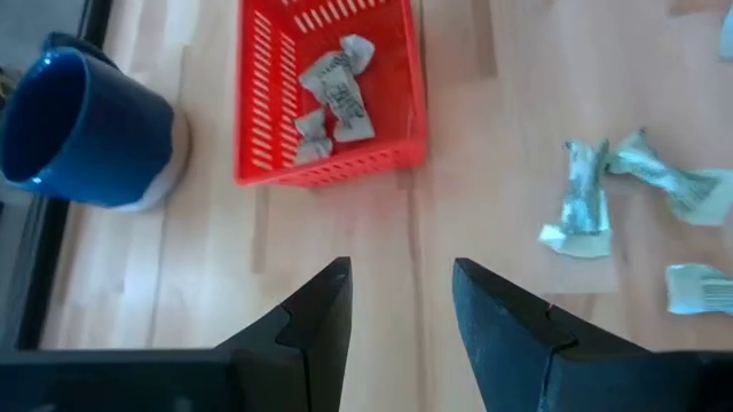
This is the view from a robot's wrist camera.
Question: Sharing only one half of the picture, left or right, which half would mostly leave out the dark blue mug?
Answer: Right

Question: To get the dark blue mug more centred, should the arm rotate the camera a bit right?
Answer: No

